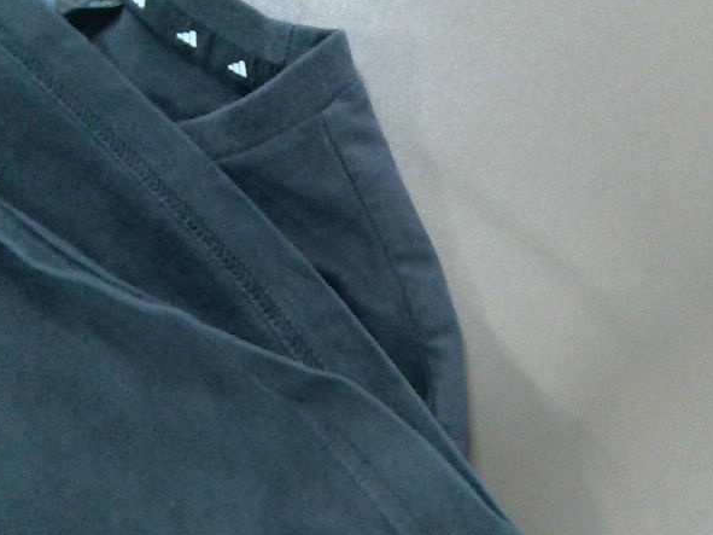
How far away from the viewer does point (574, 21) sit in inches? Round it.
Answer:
7 inches
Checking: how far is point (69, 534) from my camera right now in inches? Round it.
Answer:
6 inches
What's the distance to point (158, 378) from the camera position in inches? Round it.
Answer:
7 inches
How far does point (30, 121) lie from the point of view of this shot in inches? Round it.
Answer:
7 inches
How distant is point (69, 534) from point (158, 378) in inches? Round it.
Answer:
2 inches
